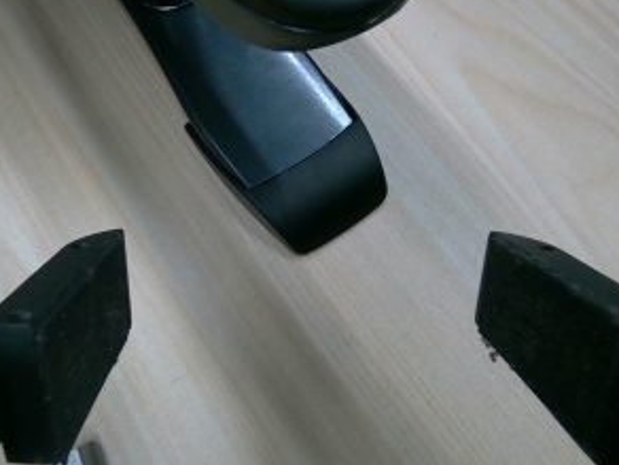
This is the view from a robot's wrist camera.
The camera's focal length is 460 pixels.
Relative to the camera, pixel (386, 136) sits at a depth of 16.9 cm.
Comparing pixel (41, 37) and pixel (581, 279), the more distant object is pixel (41, 37).
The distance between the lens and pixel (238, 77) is 15.6 cm.
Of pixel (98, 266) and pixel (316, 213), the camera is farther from pixel (316, 213).
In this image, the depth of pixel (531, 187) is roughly 16.8 cm.
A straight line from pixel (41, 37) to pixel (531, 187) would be 19.4 cm long.
